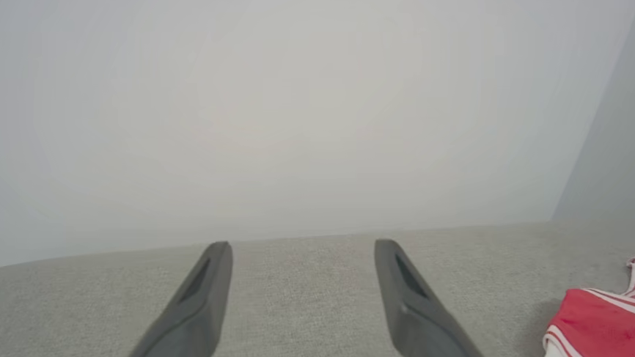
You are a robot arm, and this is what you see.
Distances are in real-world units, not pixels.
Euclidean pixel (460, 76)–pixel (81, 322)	58 cm.
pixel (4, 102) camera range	45 cm.
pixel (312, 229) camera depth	62 cm.
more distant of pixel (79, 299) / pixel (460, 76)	Pixel (460, 76).
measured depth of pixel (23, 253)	53 cm.
